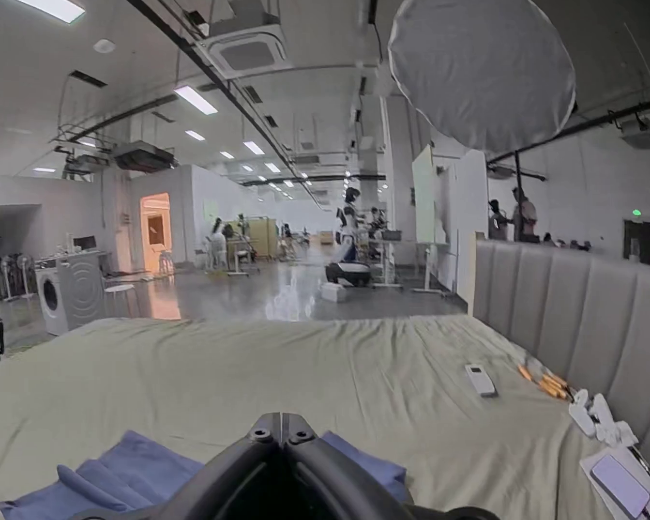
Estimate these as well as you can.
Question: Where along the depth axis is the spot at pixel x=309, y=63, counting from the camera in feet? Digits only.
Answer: 18.8

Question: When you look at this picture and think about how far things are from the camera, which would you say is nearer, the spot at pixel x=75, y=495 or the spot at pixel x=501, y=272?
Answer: spot at pixel x=75, y=495

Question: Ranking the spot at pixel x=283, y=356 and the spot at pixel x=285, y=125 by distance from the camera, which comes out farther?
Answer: spot at pixel x=285, y=125

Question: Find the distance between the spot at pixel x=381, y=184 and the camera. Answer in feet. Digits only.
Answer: 24.6

